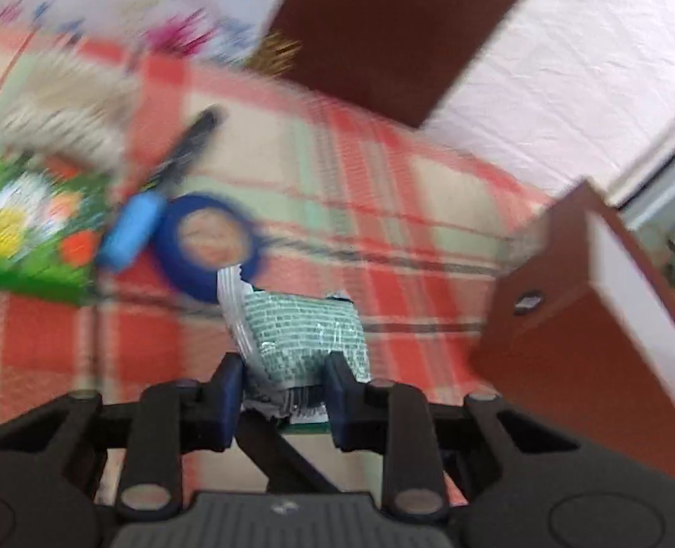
(1) What depth would a depth sensor at the camera report for the green carton at [28, 229]?
[1] 5.8 inches
[2] 11.0 inches
Solution: [1]
(2) How much distance separates the camera from the brown box at [605, 316]?
[1] 8.8 inches
[2] 5.9 inches
Solution: [1]
(3) I want to know how far the blue-capped marker at [165, 192] is from the camera.
[1] 5.2 inches
[2] 8.2 inches
[3] 3.3 inches
Solution: [2]
(4) Estimate the true distance between the brown box at [605, 316] and the blue-capped marker at [165, 192].
[1] 9.4 inches
[2] 20.2 inches
[3] 93.7 inches
[4] 43.5 inches
Solution: [1]
(5) Guess how far point [159, 43] is from the lens.
[1] 17.4 inches
[2] 11.8 inches
[3] 7.9 inches
Solution: [2]
(6) How much is the distance from the green carton at [28, 229] to point [615, 109]?
[1] 41.4 inches
[2] 26.4 inches
[3] 16.8 inches
Solution: [2]
